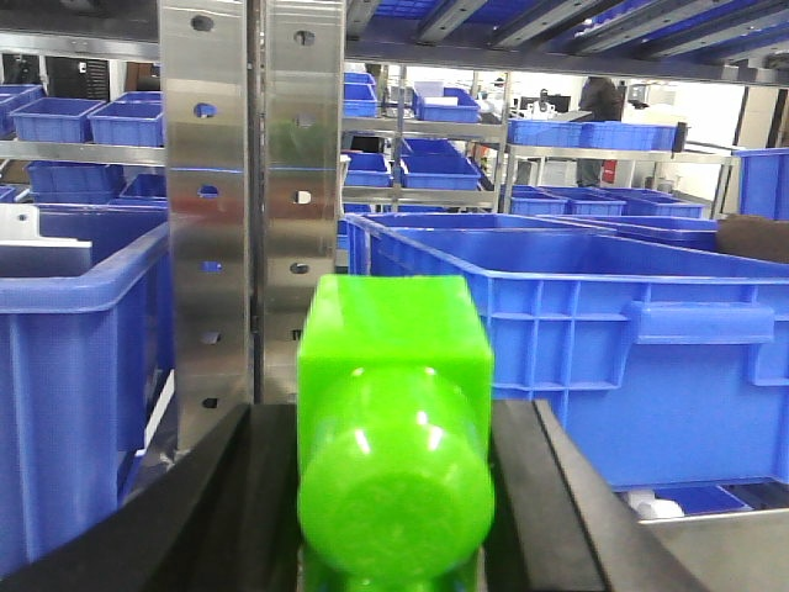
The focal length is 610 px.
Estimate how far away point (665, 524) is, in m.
0.380
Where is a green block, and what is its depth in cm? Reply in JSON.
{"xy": [395, 408], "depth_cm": 8.3}
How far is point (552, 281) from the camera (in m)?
0.405
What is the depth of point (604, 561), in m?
0.074
